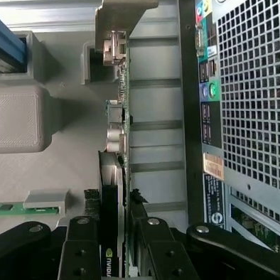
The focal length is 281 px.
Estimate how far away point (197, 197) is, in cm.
25.6
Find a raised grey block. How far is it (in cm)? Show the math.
Position in the image: (14, 120)
Opposite edges: (17, 85), (21, 153)
Span in pixels = sqrt((21 - 17)**2 + (153 - 85)**2) = 68 px
Actual span ~ 3.0 cm
Distance from the camera = focal length * actual span / span in pixels = 281 * 3.0 / 68 = 12.4 cm
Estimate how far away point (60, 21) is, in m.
0.265
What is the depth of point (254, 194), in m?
0.174
